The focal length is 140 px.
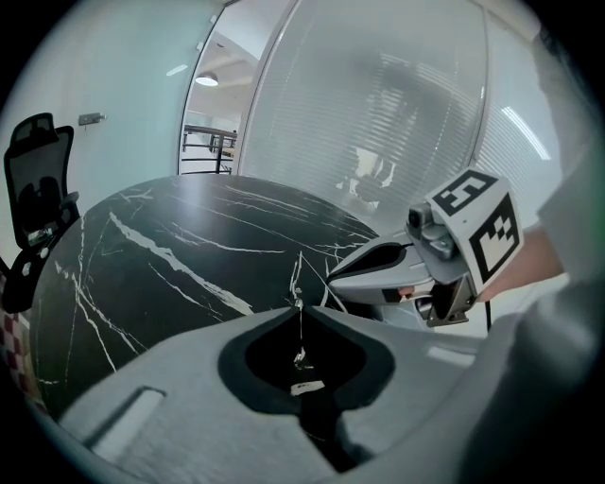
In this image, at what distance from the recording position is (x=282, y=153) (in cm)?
65.9

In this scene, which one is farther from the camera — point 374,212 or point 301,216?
point 374,212

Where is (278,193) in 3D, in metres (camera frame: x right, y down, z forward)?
(-0.090, -0.170, 0.499)

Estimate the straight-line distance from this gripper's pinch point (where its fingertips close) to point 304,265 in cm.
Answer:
11.5

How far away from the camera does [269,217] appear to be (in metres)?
0.319

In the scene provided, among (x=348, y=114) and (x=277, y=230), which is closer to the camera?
(x=277, y=230)

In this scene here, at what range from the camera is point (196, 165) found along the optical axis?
1.520m

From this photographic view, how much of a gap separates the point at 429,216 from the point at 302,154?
2.156 ft

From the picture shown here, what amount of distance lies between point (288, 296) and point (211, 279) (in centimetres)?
9.5

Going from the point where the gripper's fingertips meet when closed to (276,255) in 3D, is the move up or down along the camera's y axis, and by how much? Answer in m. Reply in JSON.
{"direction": "up", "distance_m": 0.029}

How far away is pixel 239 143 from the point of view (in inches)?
27.48

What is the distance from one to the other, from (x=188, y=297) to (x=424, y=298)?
0.813 ft

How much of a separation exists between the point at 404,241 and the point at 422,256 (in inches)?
1.49

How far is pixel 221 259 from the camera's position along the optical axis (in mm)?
178

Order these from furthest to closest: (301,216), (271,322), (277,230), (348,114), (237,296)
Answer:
(348,114)
(301,216)
(277,230)
(237,296)
(271,322)

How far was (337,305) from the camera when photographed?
174 millimetres

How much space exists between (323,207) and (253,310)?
0.447 meters

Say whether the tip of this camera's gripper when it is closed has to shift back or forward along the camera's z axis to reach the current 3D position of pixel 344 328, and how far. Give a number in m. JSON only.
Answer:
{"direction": "back", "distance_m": 0.039}

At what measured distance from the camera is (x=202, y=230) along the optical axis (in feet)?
0.693

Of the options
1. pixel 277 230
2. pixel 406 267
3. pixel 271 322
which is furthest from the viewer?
pixel 277 230

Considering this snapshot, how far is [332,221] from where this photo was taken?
0.423 meters

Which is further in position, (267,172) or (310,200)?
(267,172)

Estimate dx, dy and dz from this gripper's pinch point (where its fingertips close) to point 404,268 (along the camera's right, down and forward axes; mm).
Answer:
(81, -28, 0)

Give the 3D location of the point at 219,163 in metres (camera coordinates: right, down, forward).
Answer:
(-1.222, -1.130, 1.769)

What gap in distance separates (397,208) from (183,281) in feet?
2.387

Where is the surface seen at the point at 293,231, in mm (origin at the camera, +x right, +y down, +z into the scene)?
(-21, -19, 301)

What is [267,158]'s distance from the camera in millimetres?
695
